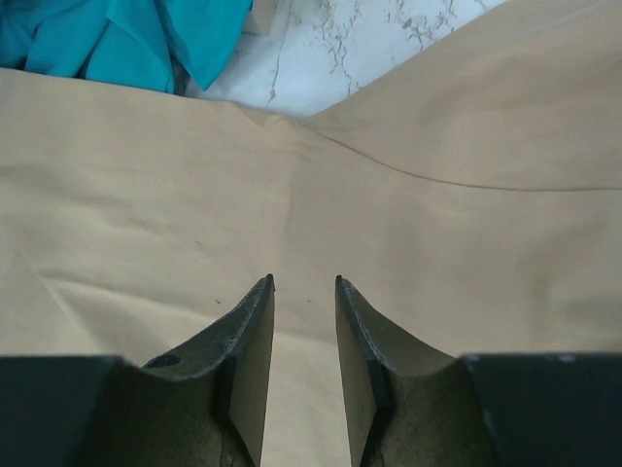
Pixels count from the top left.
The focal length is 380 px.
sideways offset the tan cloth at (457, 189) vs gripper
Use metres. 0.091 metres to the right
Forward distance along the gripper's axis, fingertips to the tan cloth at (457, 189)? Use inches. 3.4 inches
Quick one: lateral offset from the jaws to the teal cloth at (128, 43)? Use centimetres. 11.3 centimetres to the left
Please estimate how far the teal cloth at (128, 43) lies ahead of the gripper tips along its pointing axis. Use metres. 0.170 metres
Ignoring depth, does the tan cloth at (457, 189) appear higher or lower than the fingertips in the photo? higher
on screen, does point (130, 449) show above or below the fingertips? below
